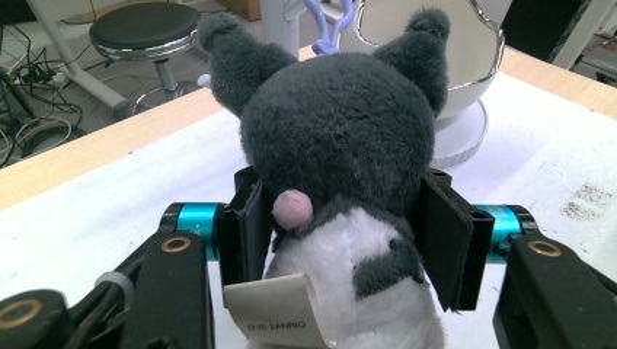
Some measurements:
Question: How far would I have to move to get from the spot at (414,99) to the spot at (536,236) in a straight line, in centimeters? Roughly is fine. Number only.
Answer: 4

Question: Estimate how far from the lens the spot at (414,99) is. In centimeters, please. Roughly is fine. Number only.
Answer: 9

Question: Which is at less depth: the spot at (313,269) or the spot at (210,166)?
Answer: spot at (313,269)

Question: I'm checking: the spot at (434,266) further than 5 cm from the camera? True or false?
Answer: true

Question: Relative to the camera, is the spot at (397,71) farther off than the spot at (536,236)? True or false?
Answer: true

